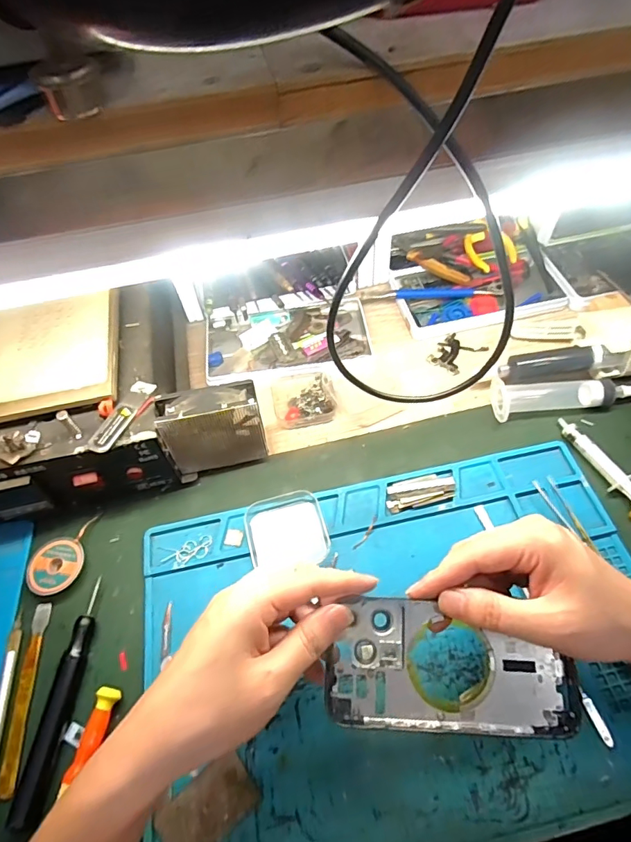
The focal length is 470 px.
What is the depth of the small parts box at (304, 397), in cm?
46.1
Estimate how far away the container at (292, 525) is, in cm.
38.5
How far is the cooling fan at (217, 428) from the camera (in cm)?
40.8
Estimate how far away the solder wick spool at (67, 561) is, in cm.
38.9
